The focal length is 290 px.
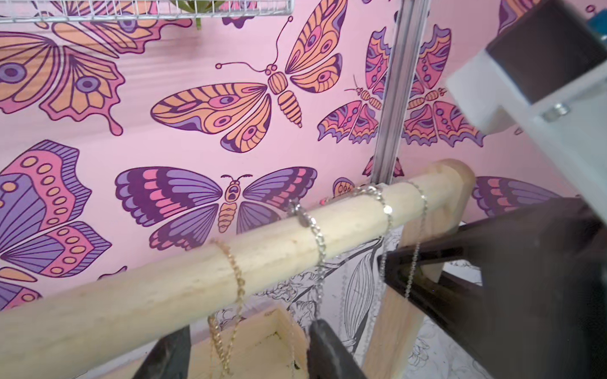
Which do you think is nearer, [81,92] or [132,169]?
[81,92]

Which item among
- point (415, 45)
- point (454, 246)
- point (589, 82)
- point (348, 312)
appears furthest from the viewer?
point (415, 45)

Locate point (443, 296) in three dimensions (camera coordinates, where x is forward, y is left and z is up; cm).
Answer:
(17.3, -7.2, -5.3)

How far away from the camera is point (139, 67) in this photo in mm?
317

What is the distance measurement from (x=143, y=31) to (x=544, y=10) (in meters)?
0.35

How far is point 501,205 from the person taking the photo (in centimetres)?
59.1

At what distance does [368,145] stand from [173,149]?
447 millimetres

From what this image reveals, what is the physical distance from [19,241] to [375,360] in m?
0.40

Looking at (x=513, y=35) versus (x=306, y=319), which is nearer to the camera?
(x=513, y=35)

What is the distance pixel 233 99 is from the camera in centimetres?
41.9

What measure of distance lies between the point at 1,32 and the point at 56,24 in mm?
49

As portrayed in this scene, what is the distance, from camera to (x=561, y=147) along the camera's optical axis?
124mm

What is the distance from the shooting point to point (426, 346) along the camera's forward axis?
1.229 ft

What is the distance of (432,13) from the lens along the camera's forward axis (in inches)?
22.30

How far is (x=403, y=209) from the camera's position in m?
0.14

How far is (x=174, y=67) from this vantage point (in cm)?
34.5

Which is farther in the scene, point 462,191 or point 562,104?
point 462,191

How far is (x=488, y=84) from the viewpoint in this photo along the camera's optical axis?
136 mm

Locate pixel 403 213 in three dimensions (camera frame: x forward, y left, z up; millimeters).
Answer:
(136, -42, -10)

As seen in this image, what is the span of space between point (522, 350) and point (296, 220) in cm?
10.0

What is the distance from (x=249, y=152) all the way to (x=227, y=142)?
0.152 ft

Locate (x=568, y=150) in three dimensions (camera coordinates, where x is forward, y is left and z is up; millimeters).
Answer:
(122, -93, 14)

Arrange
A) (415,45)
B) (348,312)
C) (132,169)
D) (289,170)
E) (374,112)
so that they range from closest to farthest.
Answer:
1. (132,169)
2. (348,312)
3. (289,170)
4. (415,45)
5. (374,112)
